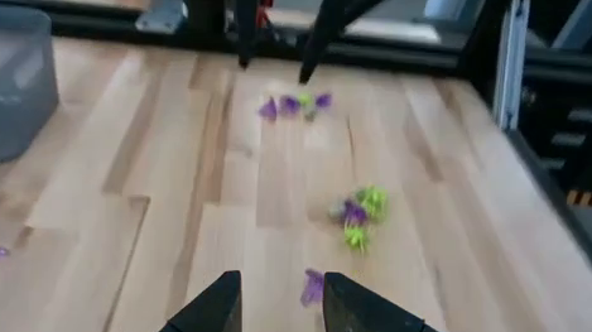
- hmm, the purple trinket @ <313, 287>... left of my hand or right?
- Right
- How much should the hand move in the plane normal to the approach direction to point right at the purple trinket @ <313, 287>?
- Right 1.4 inches, down 3.5 inches
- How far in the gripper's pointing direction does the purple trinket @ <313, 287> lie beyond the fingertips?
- 6.3 inches
